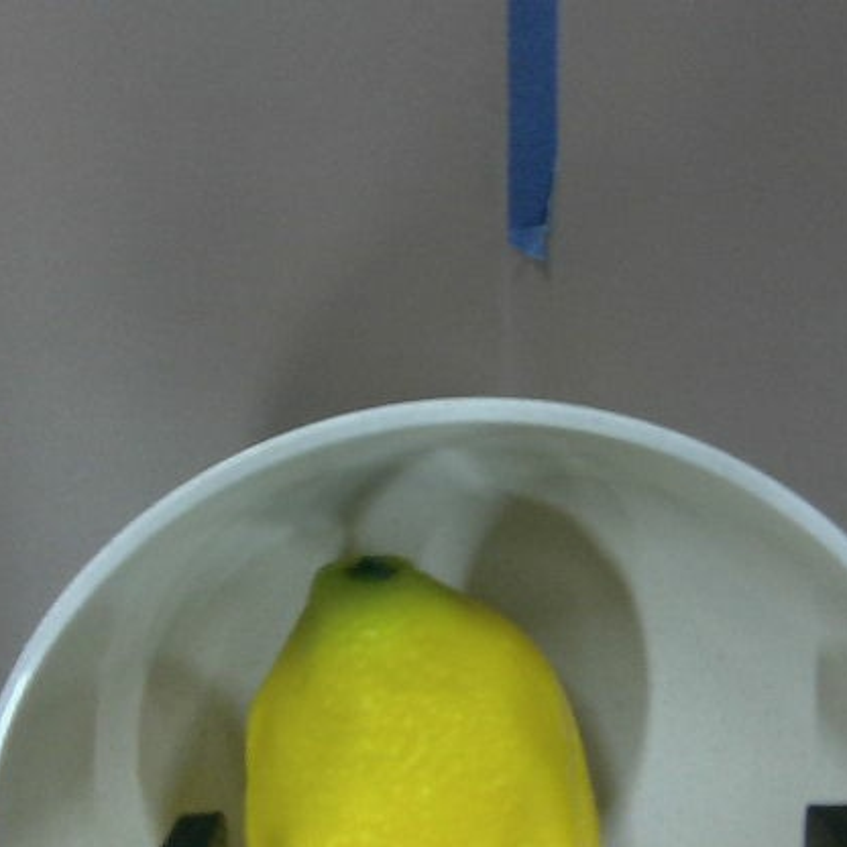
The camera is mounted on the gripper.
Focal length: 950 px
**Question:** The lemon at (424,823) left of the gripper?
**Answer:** Yes

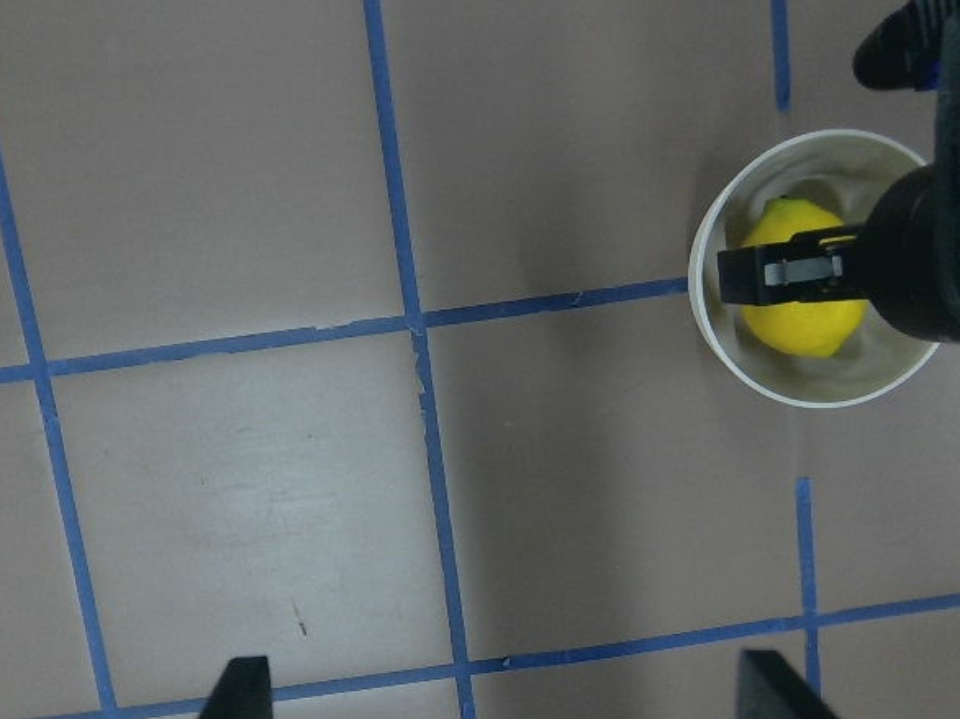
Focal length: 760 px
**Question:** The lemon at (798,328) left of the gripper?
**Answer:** No

